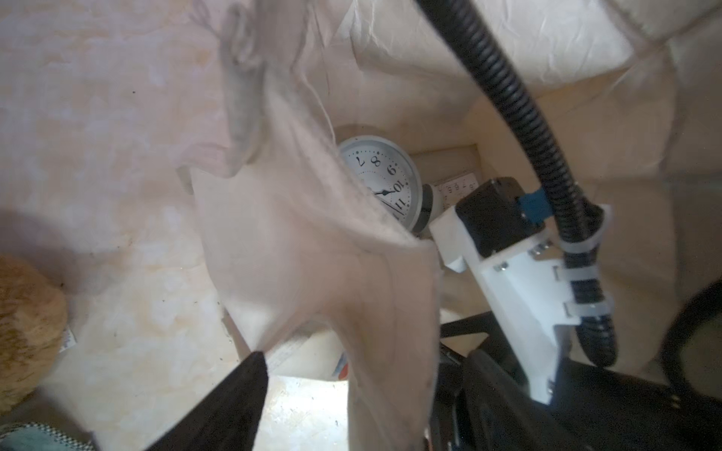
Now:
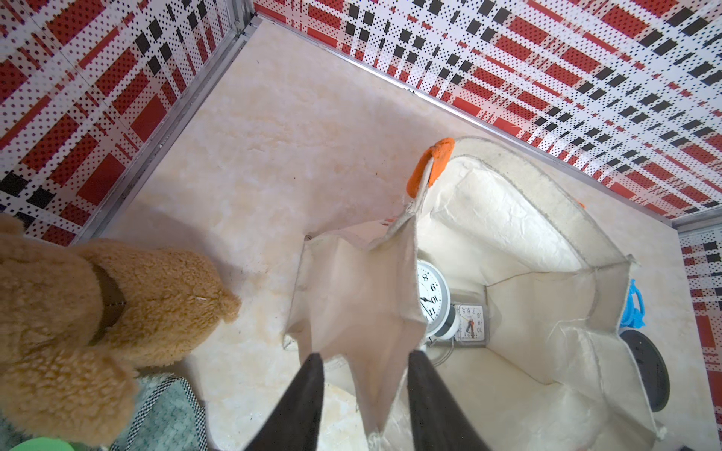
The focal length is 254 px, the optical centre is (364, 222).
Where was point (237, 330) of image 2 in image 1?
[111, 334]
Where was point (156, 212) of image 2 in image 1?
out of view
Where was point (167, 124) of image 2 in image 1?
out of view
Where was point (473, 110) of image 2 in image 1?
out of view
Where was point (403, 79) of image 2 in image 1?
out of view
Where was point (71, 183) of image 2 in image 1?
out of view
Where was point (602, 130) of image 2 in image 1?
out of view
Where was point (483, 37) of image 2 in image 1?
out of view
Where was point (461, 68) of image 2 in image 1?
out of view
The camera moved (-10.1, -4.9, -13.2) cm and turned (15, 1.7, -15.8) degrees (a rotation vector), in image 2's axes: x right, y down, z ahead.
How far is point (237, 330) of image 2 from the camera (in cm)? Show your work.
In image 1: (111, 334)
Lens distortion: small
Corrected for the turn = (111, 334) rotated by (-15, -1.7, 15.8) degrees = (27, 337)
Disparity in x = 27 − 237 = -210 px
Pixels from centre = 27 − 364 = -337 px
Depth = (focal length × move right − pixels from centre × move ahead) / disparity = (254 × (-10.1) − (-337) × (-13.2)) / (-210) = (-2565.4 − 4448.4) / (-210) = -7013.8 / (-210) = 33.4 cm
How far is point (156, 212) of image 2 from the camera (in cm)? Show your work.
In image 1: out of view, so can't triangulate
Depth by eye ≈ 35.7 cm
